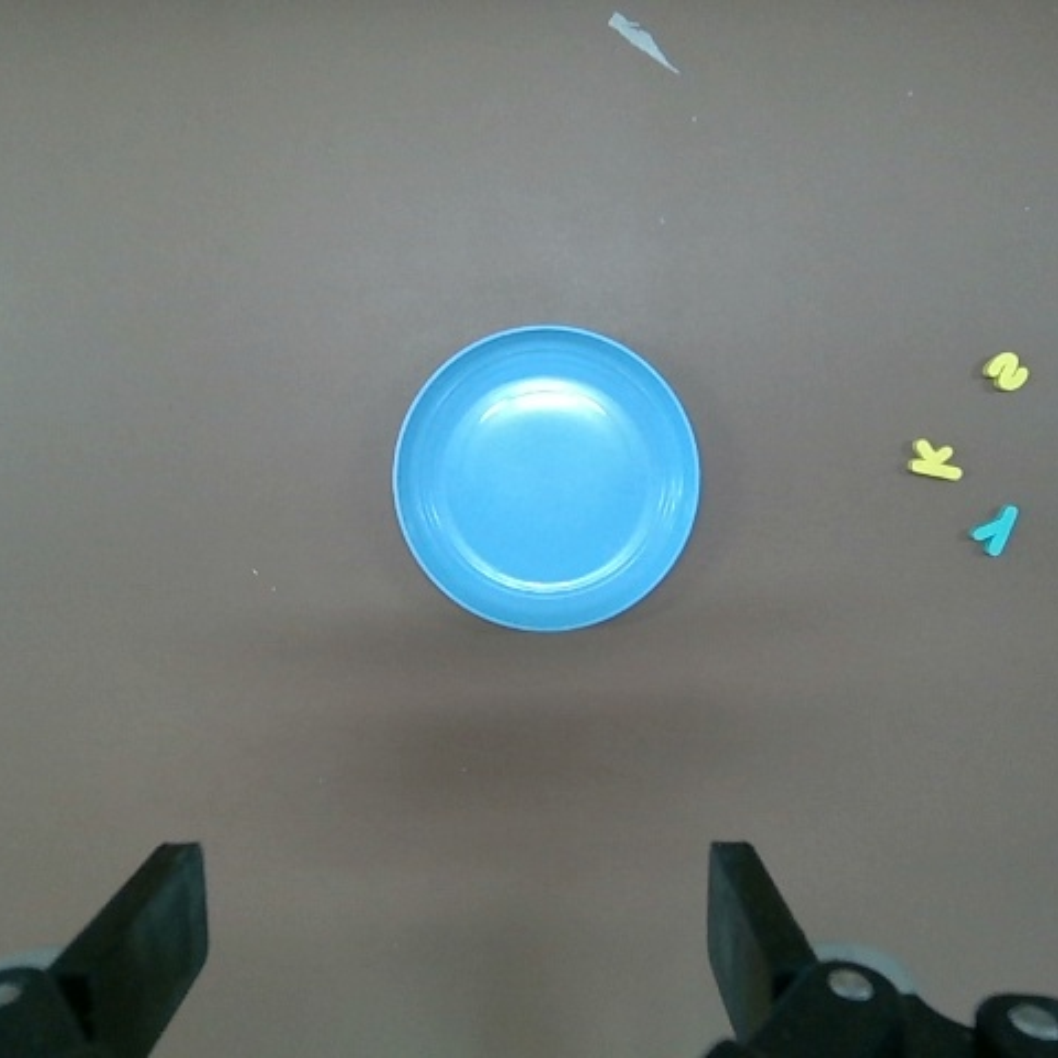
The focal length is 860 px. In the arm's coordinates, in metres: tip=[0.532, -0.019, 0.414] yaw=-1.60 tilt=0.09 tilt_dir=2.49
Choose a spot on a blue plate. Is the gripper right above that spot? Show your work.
Blue plate: pixel (547, 450)
Spot straight below the gripper: (532, 530)
Offset right in the image ≈ 0.010 m
Offset up in the image ≈ 0.052 m
Image right, in the arm's axes = (cos(yaw), sin(yaw)) = (cos(-1.60), sin(-1.60)) = (-0.029, -1.000)
Image up, in the arm's axes = (-sin(yaw), cos(yaw)) = (1.000, -0.029)
Move = offset right * image right + offset up * image up = 0.010 * (-0.029, -1.000) + 0.052 * (1.000, -0.029) = (0.052, -0.012) m
Goal = tip + move = (0.532, -0.019) + (0.052, -0.012) = (0.584, -0.031) m
Distance to move = sqrt(0.052^2 + (-0.012)^2) = 0.053 m
Lined up (within 0.02 m)? 0.053 >= 0.02, so no
